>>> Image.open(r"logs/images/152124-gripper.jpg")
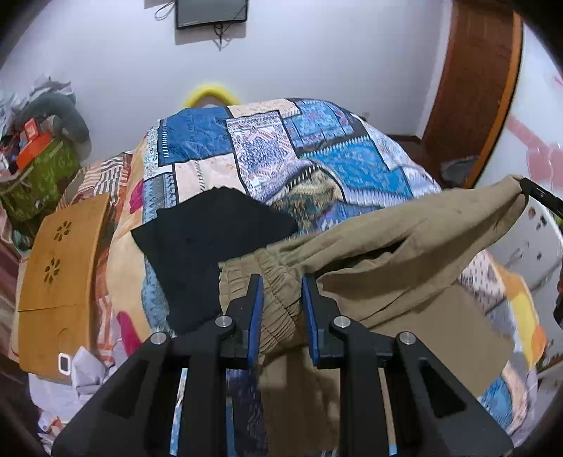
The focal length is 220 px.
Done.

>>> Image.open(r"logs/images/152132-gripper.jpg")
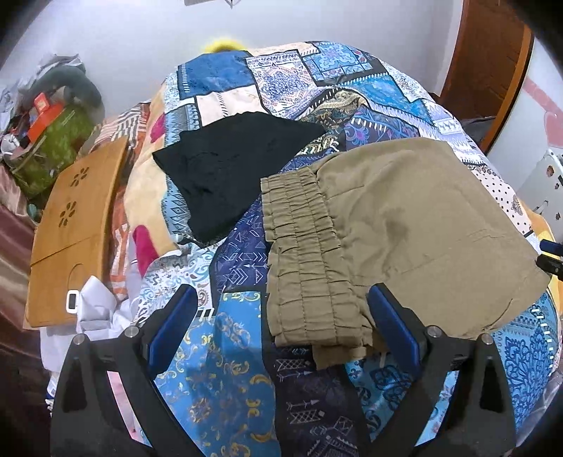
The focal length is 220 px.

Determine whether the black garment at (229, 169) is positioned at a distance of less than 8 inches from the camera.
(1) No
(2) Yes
(1)
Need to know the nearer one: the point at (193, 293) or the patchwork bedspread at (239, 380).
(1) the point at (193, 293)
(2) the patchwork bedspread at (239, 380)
(1)
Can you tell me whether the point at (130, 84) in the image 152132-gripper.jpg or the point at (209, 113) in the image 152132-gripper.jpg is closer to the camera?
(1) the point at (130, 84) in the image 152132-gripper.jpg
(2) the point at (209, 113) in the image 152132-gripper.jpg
(2)
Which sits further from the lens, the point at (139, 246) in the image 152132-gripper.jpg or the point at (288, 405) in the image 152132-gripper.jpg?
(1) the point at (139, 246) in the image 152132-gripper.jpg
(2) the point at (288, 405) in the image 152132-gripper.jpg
(1)
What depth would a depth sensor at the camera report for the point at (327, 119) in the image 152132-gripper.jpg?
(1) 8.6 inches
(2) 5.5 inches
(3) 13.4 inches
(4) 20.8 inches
(3)
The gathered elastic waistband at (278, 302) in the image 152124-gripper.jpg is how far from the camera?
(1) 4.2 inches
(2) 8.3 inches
(1)
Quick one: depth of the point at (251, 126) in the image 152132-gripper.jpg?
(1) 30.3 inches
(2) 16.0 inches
(2)
